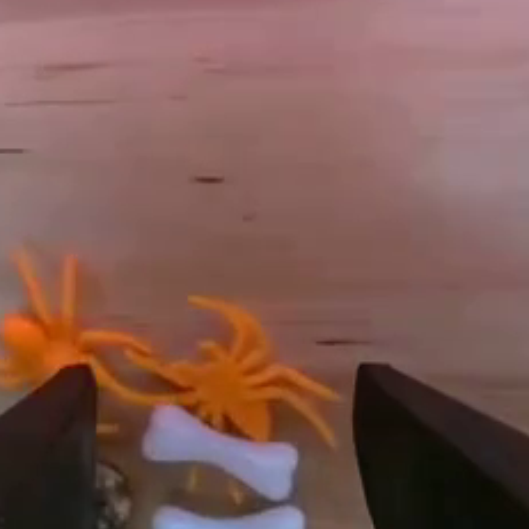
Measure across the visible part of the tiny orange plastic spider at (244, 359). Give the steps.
True span ≈ 1.9 cm
Opposite edges: (221, 429), (258, 321)
Apparent span = √((258 − 221)² + (429 − 321)²) = 114 px
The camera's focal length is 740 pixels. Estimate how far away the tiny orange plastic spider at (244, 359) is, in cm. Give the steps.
Distance = focal length × true span ÷ apparent span = 740 × 1.9 ÷ 114 = 12.3 cm
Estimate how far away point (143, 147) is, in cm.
11.8
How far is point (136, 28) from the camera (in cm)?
11.5
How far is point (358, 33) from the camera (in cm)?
11.0
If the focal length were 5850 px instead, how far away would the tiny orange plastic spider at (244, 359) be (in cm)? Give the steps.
Distance = focal length × true span ÷ apparent span = 5850 × 1.9 ÷ 114 = 97.5 cm
